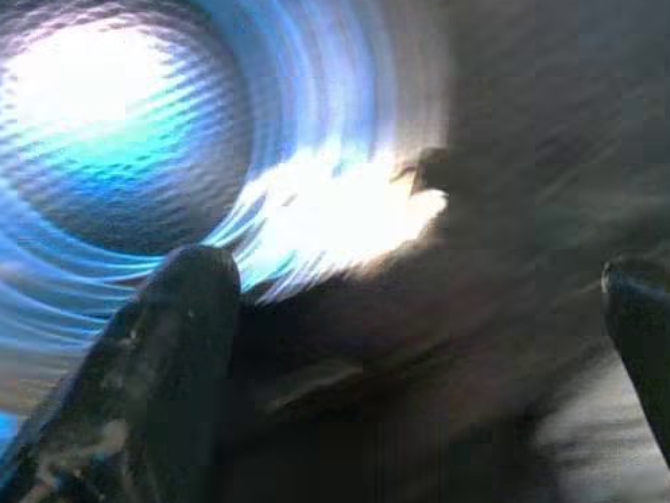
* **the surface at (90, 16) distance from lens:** 487 mm
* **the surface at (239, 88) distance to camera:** 541 mm
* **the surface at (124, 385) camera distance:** 62 mm
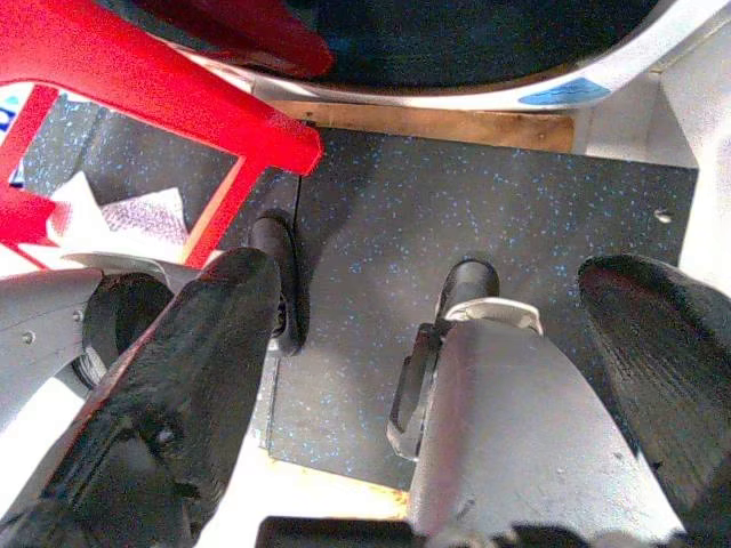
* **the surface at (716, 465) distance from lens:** 63 mm
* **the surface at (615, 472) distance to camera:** 118 mm
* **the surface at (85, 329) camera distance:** 277 mm
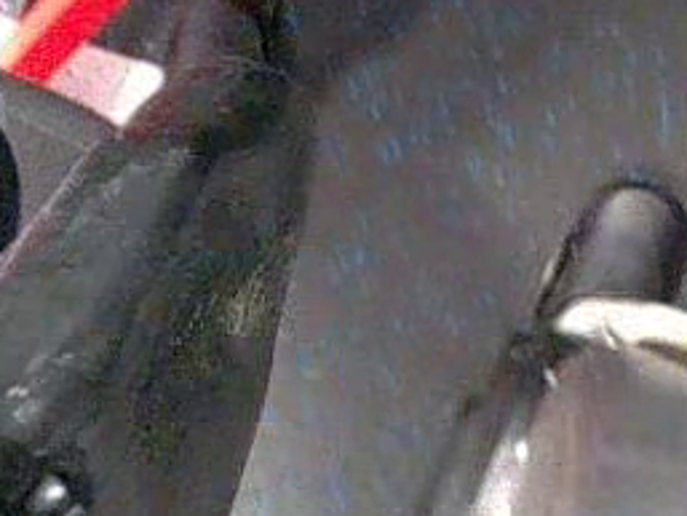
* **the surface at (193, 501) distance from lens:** 78 mm
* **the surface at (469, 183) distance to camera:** 630 mm
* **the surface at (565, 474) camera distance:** 204 mm
